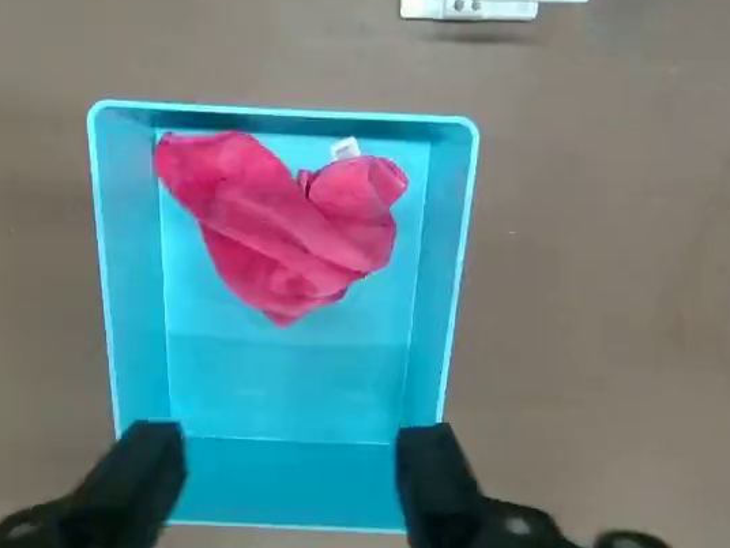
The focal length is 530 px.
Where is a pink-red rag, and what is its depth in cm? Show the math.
Location: (285, 229)
Edges: (256, 308), (282, 161)
Size in the image = √((282 − 256)² + (308 − 161)²) = 149 px
True size ≈ 11.8 cm
Distance = focal length × true size ÷ size in the image = 530 × 11.8 ÷ 149 = 42.0 cm
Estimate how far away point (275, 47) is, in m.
0.40
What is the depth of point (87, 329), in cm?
47.4
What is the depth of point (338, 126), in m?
0.39
